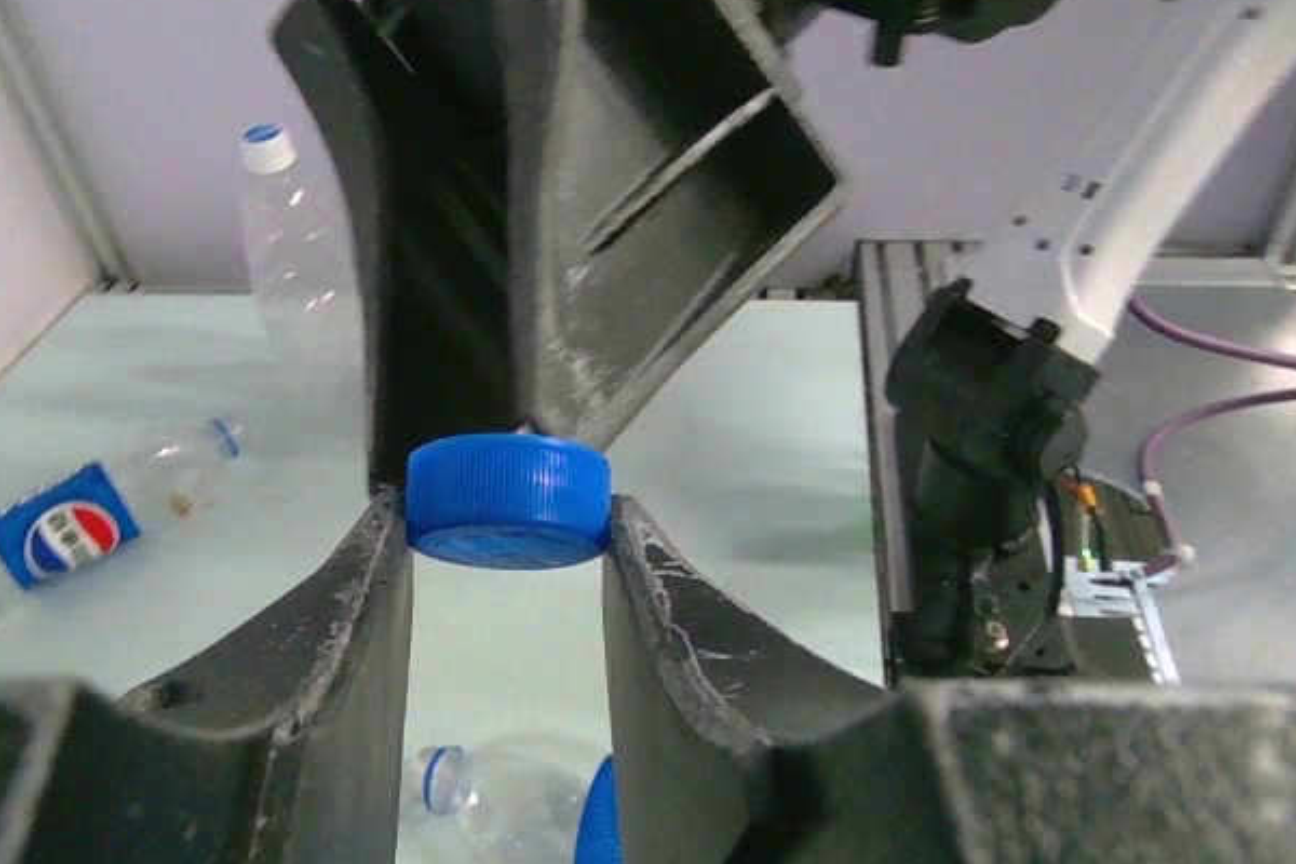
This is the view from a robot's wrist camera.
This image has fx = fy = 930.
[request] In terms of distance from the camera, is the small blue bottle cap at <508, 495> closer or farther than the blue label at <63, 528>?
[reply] closer
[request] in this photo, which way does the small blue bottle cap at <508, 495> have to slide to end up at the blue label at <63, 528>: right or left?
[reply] left
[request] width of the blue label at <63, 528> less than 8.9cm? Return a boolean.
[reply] true
